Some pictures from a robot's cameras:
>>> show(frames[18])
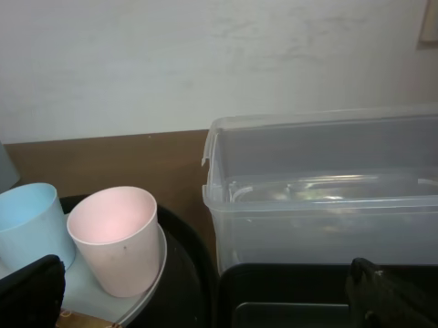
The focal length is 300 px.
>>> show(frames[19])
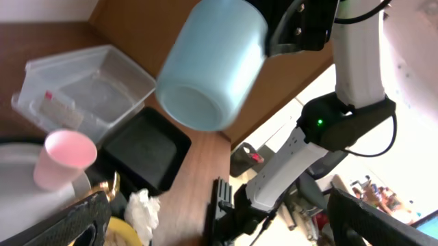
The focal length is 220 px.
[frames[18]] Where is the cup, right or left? Left.
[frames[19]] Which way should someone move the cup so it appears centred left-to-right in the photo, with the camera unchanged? Right.
